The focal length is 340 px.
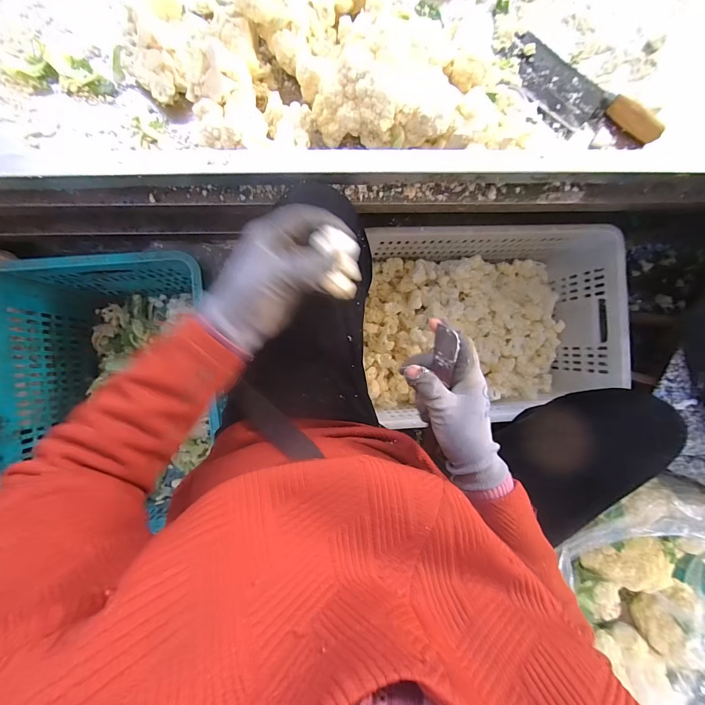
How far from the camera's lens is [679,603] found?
72.9 cm

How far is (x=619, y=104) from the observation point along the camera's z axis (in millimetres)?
511

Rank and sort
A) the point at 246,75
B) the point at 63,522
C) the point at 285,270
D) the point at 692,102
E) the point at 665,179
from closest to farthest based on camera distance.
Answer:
1. the point at 63,522
2. the point at 285,270
3. the point at 246,75
4. the point at 665,179
5. the point at 692,102

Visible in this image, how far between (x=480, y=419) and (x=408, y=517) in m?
0.149

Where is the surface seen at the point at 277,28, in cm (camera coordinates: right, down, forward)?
(-9.4, -40.9, 43.3)

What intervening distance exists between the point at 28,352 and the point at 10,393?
9.2cm

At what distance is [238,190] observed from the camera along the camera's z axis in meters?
0.471

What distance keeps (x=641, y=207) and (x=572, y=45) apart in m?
0.273

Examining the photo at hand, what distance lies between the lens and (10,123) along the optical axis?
0.456 metres

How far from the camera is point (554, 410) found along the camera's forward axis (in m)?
0.554

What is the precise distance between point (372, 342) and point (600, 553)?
646 mm

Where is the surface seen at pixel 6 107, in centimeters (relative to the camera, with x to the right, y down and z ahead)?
(-46.0, -32.6, 45.6)

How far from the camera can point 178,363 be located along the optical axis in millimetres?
311

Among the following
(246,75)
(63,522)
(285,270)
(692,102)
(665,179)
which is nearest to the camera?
(63,522)

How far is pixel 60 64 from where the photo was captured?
1.480ft

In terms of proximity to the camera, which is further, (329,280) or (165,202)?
(165,202)

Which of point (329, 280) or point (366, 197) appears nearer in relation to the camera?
point (329, 280)

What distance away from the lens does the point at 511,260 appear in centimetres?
82.9

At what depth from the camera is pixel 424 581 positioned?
0.211m

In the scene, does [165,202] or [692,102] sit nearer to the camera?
[165,202]

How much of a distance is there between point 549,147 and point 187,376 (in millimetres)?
550

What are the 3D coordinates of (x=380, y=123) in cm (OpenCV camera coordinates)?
(3.4, -27.6, 41.2)

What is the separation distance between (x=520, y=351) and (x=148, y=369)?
0.728m
